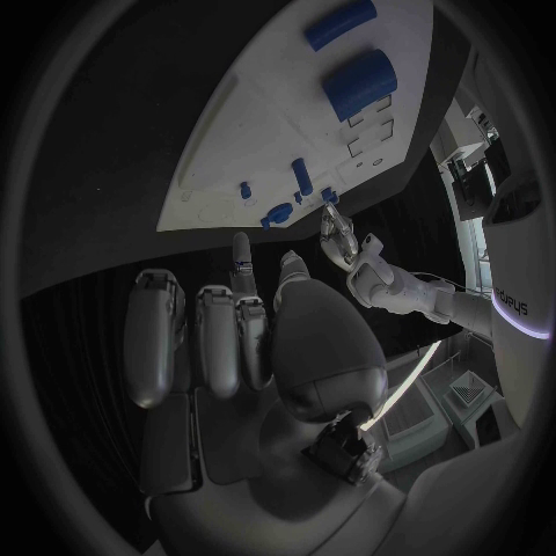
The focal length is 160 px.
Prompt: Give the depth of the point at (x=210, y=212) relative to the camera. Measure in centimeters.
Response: 23.6

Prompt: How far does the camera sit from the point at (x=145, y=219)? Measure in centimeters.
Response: 17.5

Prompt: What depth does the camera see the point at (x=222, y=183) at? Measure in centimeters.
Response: 16.5

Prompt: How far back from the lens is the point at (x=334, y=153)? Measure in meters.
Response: 0.200

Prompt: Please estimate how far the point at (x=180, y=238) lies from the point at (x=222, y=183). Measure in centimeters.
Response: 17.7

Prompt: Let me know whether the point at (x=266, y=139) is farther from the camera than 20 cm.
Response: no

